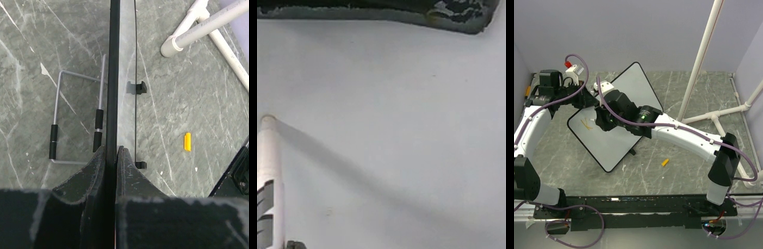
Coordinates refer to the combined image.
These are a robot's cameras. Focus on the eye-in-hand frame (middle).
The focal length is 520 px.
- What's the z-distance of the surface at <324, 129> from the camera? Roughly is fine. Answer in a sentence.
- The picture puts the surface at <324, 129> at a depth of 18 cm.
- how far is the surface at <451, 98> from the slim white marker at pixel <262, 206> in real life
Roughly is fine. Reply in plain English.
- Straight-line distance, the slim white marker at pixel <262, 206> to the surface at <451, 98>: 7 cm.
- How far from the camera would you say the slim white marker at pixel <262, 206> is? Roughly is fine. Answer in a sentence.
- The distance between the lens and the slim white marker at pixel <262, 206> is 14 cm.
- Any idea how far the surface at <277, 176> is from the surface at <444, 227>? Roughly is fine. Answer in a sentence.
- The distance from the surface at <277, 176> to the surface at <444, 227> is 9 cm.
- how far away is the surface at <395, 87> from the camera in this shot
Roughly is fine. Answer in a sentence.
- Looking through the camera, the surface at <395, 87> is about 17 cm away.
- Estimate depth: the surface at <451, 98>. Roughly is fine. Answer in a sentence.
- The estimated depth of the surface at <451, 98> from the camera is 18 cm.
